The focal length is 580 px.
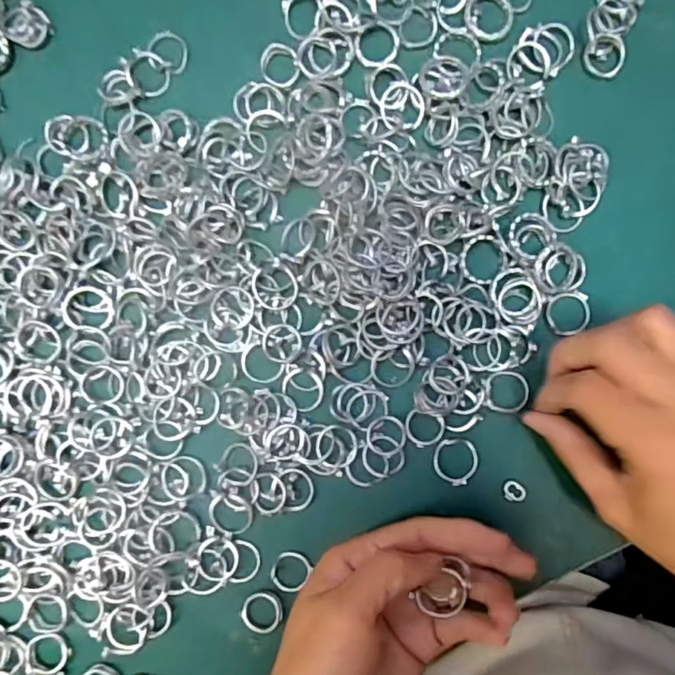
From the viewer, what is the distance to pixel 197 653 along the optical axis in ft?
0.949

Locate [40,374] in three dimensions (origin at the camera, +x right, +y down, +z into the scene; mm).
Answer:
(-147, 21, 311)

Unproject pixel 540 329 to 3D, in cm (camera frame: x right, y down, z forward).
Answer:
(10.1, -0.3, 28.0)

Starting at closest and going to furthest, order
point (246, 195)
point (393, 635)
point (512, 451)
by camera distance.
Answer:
point (393, 635) → point (512, 451) → point (246, 195)

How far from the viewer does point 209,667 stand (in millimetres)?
286

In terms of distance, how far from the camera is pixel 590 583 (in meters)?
0.357

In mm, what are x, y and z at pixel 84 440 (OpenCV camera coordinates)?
(-124, 53, 301)

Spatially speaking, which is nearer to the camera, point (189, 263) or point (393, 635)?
point (393, 635)

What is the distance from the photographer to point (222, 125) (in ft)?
1.029

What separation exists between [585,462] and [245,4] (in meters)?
0.281

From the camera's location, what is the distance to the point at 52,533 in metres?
0.300

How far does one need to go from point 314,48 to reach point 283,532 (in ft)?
0.798

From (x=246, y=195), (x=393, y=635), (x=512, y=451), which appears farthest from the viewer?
(x=246, y=195)

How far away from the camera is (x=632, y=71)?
29.2cm

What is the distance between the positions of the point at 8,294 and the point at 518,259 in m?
0.254

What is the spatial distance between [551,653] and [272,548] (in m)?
0.161

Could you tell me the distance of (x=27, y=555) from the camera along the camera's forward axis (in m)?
0.299

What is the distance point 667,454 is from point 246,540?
0.199 meters

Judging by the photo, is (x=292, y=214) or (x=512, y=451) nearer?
(x=512, y=451)

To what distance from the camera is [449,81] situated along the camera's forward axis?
300 mm

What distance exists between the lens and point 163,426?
299 mm

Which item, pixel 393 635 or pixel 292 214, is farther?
pixel 292 214

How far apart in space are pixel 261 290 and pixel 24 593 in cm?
19.3
